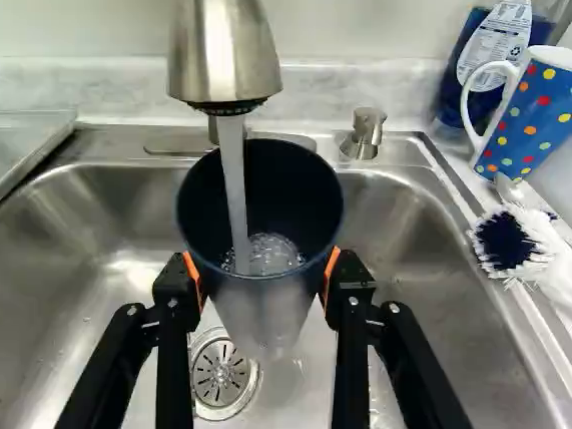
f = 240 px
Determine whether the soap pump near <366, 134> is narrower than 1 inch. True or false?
False
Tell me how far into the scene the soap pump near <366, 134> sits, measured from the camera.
12.9 inches
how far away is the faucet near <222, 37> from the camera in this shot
3.6 inches
